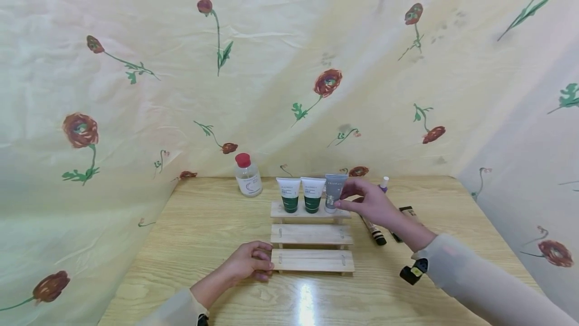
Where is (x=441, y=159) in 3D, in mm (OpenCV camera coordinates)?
(497, -13, 669)

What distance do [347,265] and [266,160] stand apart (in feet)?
1.370

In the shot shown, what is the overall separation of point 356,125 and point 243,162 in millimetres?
350

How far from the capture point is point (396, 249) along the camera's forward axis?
55.7cm

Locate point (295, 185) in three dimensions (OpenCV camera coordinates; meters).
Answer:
(0.028, 0.055, 0.472)

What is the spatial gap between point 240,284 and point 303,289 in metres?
0.151

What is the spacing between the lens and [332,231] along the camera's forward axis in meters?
0.529

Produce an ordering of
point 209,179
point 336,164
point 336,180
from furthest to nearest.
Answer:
point 209,179
point 336,164
point 336,180

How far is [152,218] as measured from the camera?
0.666 m

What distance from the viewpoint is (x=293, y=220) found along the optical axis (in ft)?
2.101

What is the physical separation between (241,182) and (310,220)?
250 millimetres

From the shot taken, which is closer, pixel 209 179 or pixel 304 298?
pixel 304 298

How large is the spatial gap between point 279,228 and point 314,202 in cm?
12.9

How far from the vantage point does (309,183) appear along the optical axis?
469 mm

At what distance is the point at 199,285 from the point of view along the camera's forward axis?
425 mm

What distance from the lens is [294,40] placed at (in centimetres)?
43.4

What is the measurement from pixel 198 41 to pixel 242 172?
39.5 cm

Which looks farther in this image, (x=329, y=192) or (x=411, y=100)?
(x=411, y=100)

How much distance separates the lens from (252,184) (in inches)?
27.16

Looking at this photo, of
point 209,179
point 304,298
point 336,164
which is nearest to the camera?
point 304,298

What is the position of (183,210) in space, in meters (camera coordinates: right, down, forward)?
(-0.327, 0.174, 0.713)

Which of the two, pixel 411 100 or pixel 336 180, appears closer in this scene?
pixel 336 180

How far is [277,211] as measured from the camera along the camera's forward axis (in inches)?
21.58
